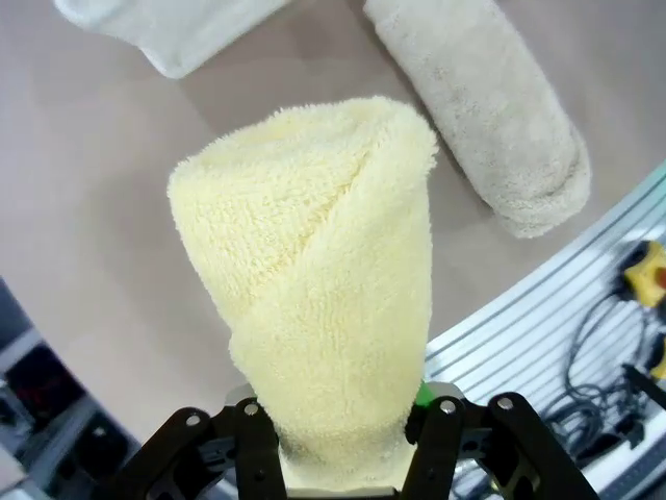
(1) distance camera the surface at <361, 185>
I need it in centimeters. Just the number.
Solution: 8.0
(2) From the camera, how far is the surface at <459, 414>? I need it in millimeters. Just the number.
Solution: 102
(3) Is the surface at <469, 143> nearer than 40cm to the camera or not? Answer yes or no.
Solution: yes
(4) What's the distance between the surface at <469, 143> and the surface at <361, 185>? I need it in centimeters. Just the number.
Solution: 19.1
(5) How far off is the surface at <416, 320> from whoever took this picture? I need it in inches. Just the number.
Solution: 4.0
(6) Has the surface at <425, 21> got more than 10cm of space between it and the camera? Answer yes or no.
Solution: yes
